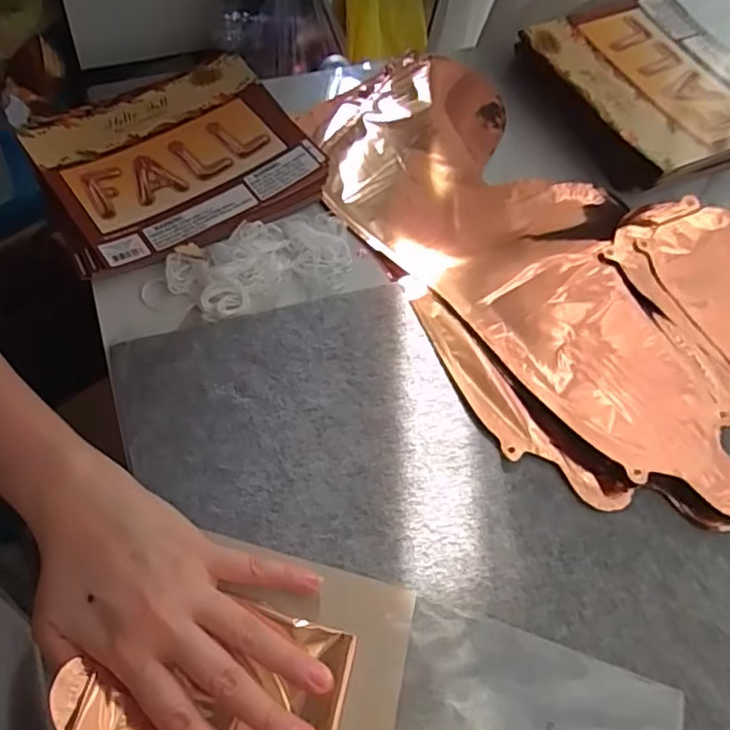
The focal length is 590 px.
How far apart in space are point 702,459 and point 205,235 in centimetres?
37.2

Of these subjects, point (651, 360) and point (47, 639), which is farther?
point (651, 360)

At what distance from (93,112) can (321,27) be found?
0.673 meters

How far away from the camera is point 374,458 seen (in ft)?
1.248

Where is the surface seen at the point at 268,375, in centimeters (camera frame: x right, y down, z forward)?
(-6.8, 0.8, 39.8)

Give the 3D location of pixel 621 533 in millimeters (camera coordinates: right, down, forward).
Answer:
(153, 105, 386)

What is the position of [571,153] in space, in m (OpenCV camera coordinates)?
(0.216, -0.226, 0.692)

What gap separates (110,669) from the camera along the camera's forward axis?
275mm

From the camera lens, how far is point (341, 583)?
1.105ft

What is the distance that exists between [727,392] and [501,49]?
396 millimetres

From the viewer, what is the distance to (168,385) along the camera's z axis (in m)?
0.379

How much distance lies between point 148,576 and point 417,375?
221 mm

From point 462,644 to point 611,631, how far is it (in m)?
0.088

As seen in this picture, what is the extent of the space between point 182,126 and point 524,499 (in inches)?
15.65

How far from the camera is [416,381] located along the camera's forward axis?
41.5 cm

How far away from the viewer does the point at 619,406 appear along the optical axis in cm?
42.2

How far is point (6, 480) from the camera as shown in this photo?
30.3cm

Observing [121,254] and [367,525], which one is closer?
[367,525]

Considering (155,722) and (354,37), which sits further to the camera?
(354,37)

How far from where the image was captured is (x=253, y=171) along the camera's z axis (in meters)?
0.474

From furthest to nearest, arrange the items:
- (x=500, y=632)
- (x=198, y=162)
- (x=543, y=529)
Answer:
(x=198, y=162) > (x=543, y=529) > (x=500, y=632)

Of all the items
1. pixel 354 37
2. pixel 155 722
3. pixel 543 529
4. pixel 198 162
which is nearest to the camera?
pixel 155 722

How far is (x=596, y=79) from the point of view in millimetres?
561
